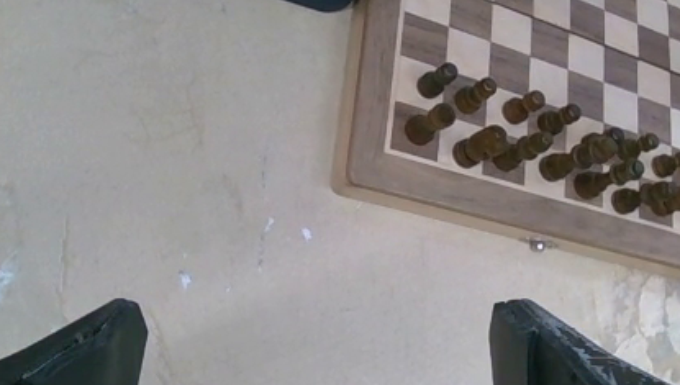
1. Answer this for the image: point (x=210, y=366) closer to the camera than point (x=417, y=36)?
Yes
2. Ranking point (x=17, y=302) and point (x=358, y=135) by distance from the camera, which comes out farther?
Point (x=358, y=135)
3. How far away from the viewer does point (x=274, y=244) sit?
Approx. 0.383 m
